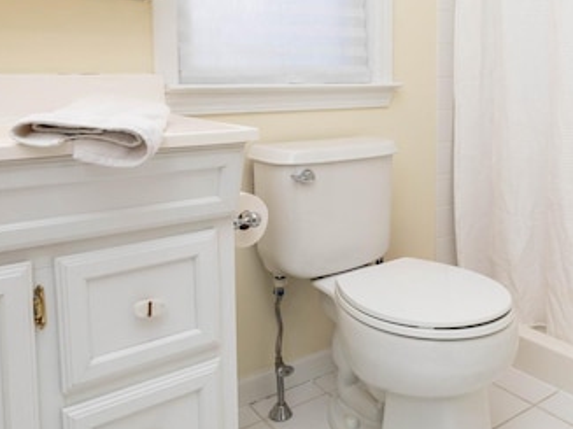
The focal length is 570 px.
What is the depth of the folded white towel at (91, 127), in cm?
82.4
